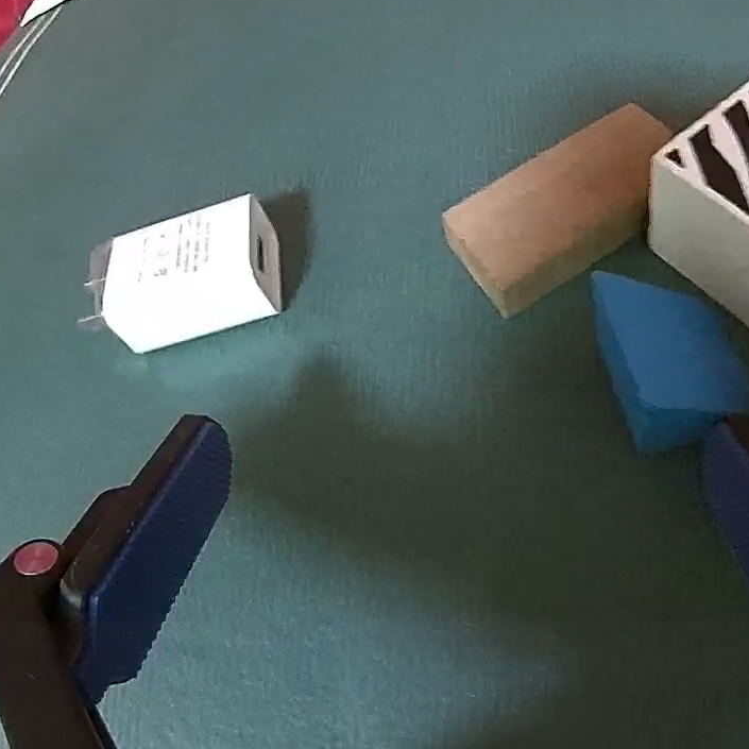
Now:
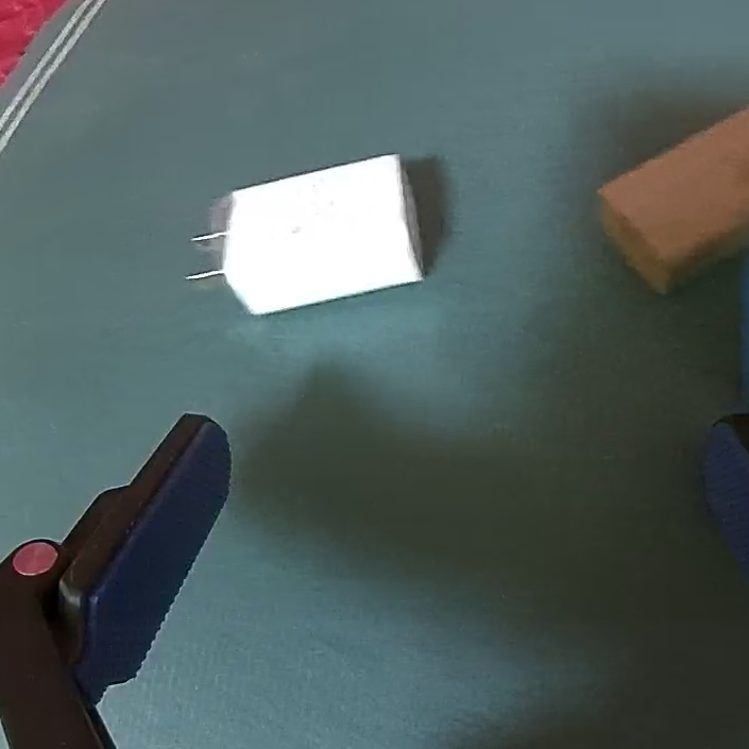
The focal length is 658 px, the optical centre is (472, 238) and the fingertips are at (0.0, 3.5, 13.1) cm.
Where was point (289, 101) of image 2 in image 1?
[182, 141]
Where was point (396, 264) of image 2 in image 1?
[254, 299]
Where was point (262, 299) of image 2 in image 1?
[141, 338]
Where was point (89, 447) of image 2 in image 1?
[11, 485]
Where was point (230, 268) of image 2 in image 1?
[107, 311]
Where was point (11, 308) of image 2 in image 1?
out of view
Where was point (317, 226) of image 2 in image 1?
[179, 268]
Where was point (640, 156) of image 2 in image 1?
[494, 175]
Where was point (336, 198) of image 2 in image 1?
[196, 239]
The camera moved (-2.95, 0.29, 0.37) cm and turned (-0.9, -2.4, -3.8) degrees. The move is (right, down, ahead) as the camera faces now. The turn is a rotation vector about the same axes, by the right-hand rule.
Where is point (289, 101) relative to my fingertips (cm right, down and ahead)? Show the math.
Match in image 1: (182, 141)
Lens distortion: too large to triangulate
Estimated depth ≈ 22.0 cm
Right of the camera ≈ -6.4 cm
Down from the camera ≈ -4.8 cm
Offset = (right, down, depth) - fingertips = (-6.4, -4.8, 22.0) - (0.0, 3.5, 13.1) = (-6.4, -8.3, 8.9) cm
Would the fingertips close on that exact spot? no
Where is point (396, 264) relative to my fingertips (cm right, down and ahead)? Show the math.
Match in image 1: (254, 299)
Lens distortion: too large to triangulate
Estimated depth ≈ 15.1 cm
Right of the camera = (x - centre x) · depth / focal length = (396 - 472) · 15.1 / 658 = -1.7 cm
Down from the camera = (y - centre y) · depth / focal length = (264 - 238) · 15.1 / 658 = 0.6 cm
Offset = (right, down, depth) - fingertips = (-1.7, 0.6, 15.1) - (0.0, 3.5, 13.1) = (-1.7, -2.9, 2.0) cm
Would the fingertips close on that exact spot? no
